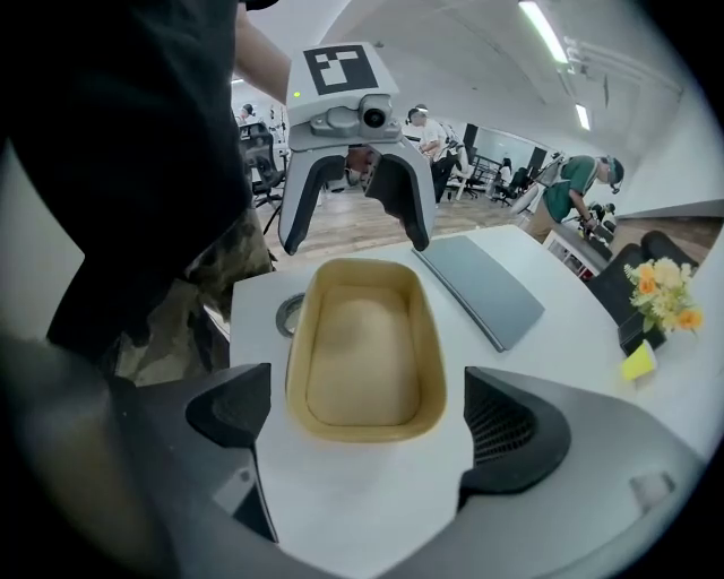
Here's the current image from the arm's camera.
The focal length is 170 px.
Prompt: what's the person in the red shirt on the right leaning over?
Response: their shirt is green, not red

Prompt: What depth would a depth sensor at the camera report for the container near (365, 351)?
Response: Around 164 millimeters.

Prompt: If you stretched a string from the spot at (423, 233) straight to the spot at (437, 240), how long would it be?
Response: Around 192 millimeters.

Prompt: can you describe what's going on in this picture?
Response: a gripper's jaws are open around an empty container on a white table, with another gripper held above it and people working in a bright room behind.

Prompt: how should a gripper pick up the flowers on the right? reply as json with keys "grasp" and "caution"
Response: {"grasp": "hold the dark base below the blooms", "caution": "close gently and avoid squeezing the petals"}

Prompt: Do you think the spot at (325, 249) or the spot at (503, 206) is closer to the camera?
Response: The spot at (325, 249).

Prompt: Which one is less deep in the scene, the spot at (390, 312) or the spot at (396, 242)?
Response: The spot at (390, 312).

